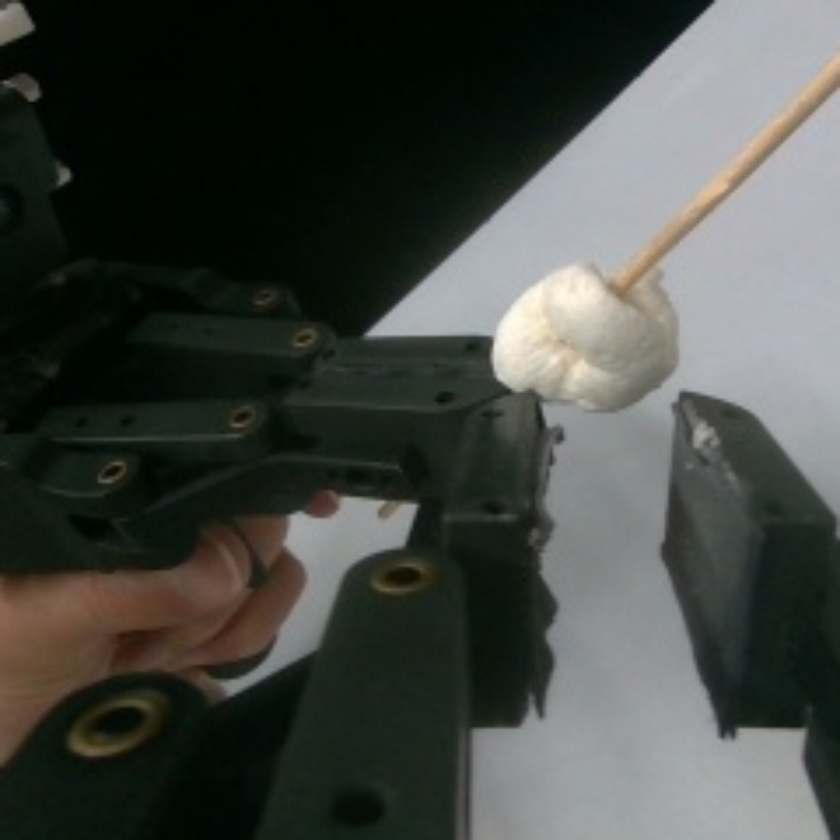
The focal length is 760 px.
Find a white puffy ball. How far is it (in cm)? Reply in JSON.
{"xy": [586, 341], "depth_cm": 11.3}
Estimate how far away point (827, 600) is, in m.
0.07
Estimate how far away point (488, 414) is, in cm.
9.6
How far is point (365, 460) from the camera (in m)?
0.14
